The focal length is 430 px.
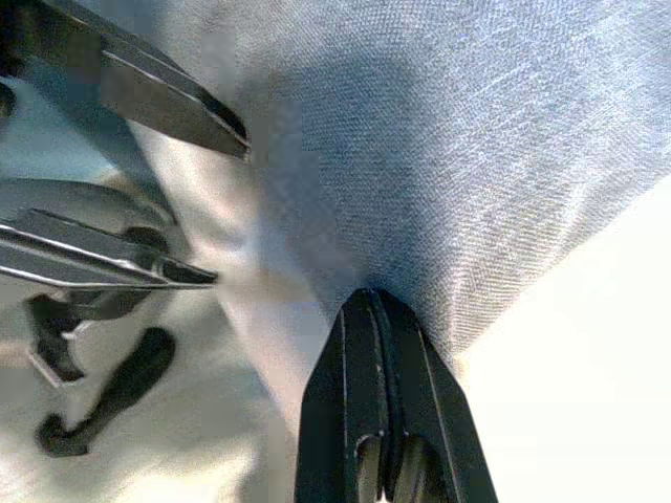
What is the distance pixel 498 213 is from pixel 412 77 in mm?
35

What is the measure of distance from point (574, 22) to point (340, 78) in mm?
54

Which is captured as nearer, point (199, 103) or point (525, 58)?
point (525, 58)

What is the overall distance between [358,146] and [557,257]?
0.05 meters

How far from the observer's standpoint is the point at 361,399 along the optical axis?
0.225 feet

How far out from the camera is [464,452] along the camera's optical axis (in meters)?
0.06

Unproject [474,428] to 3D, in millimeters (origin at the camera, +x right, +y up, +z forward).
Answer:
(22, -30, 68)

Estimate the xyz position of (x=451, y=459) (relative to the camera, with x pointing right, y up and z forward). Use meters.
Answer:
(0.017, -0.032, 0.061)

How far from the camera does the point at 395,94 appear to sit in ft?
0.30

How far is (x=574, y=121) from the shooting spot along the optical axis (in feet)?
0.29

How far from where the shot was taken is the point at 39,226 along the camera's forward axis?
10.8 centimetres

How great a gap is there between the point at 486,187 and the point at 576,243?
0.03 m

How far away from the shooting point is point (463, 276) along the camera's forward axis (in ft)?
0.28

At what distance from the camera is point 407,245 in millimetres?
89

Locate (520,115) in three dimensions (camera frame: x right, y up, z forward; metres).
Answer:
(0.038, 0.026, 0.087)

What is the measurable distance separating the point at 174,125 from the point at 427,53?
0.09 metres

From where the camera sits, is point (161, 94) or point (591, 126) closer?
point (591, 126)

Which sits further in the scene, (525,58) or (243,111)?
(243,111)

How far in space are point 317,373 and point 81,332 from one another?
443 mm

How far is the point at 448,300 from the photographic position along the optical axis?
0.09 meters

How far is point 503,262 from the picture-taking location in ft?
0.29
